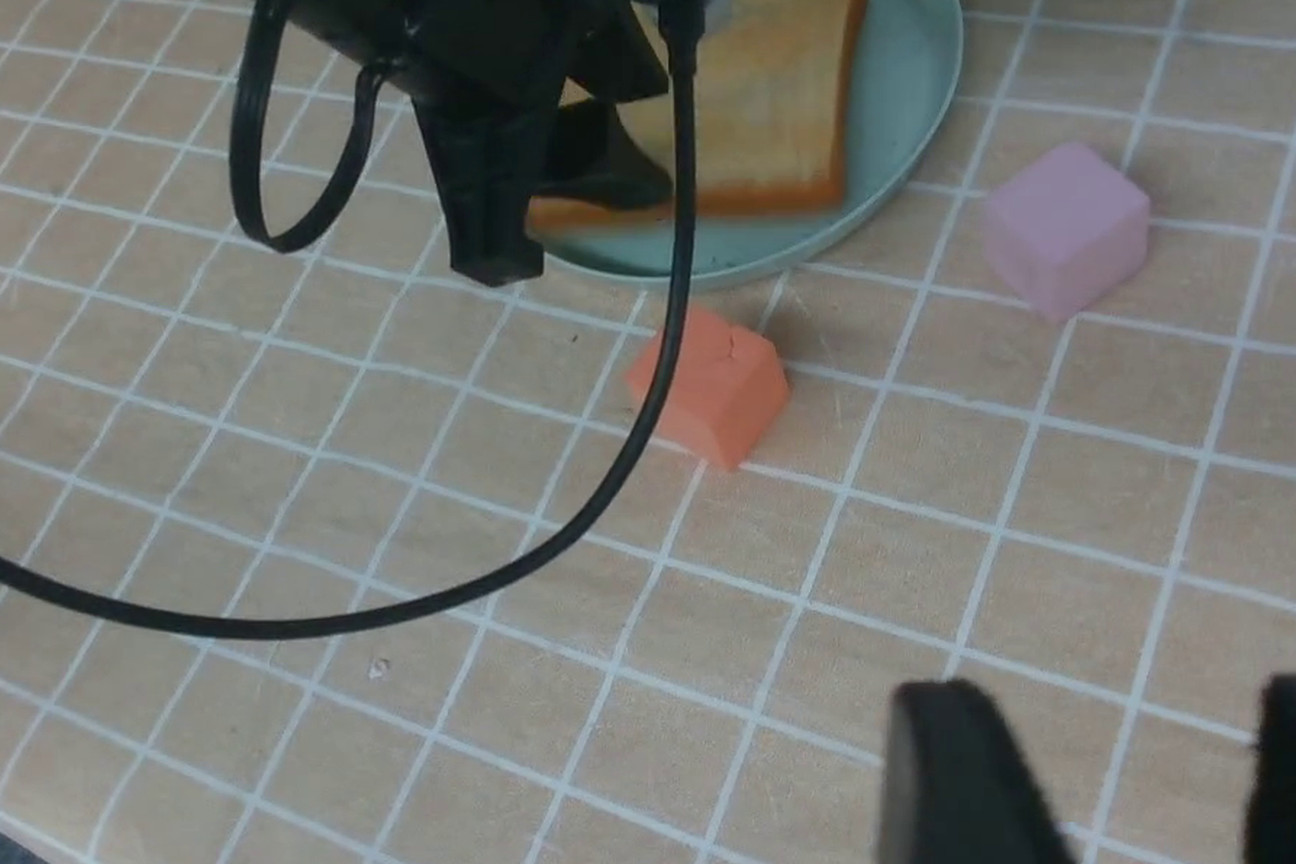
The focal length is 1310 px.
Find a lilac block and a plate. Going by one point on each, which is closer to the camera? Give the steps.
Lilac block: at (1069, 212), depth ≈ 40.0 cm
Plate: at (908, 52), depth ≈ 48.2 cm
Compare the depths: 40.0 < 48.2
Closer: lilac block
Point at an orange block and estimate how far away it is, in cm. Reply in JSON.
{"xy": [728, 393], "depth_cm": 40.8}
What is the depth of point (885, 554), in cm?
40.5
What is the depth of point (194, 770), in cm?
44.4
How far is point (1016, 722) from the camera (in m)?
0.370
